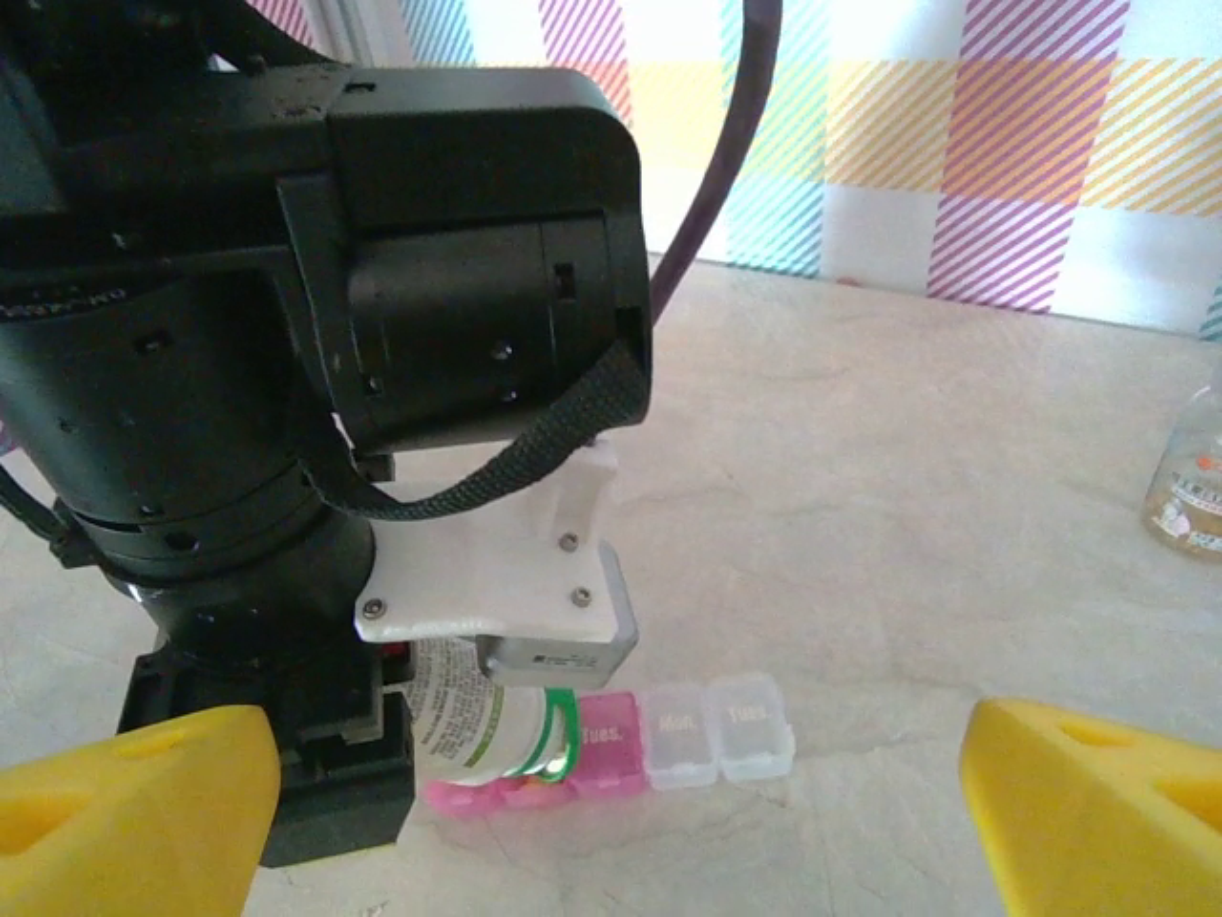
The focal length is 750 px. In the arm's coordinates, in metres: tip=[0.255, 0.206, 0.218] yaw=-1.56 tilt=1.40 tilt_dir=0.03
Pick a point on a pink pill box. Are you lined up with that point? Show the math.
Pink pill box: pixel (631, 740)
Where the gripper would land if lowered straight down: below the image
Error right in the image ≈ -0.015 m
Error up in the image ≈ 0.122 m
Image right, in the arm's axes = (cos(yaw), sin(yaw)) = (cos(-1.56), sin(-1.56)) = (0.011, -1.000)
Image up, in the arm's axes = (-sin(yaw), cos(yaw)) = (1.000, 0.011)
Move = error right × image right + error up × image up = -0.015 × (0.011, -1.000) + 0.122 × (1.000, 0.011) = (0.122, 0.016) m
Target = tip + move = (0.255, 0.206) + (0.122, 0.016) = (0.377, 0.222) m
Distance to move = √(0.122² + 0.016²) = 0.123 m
Lined up (within 0.02 m)? 0.123 ≥ 0.02, so no
